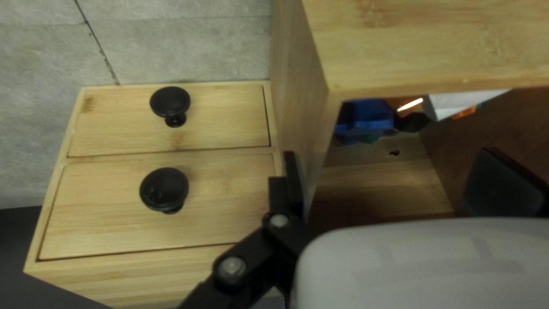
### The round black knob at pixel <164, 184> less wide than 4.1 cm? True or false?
true

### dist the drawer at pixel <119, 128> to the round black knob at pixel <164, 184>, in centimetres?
8.4 cm or so.

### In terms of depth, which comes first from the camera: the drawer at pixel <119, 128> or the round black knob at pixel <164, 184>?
It looks like the round black knob is nearer.

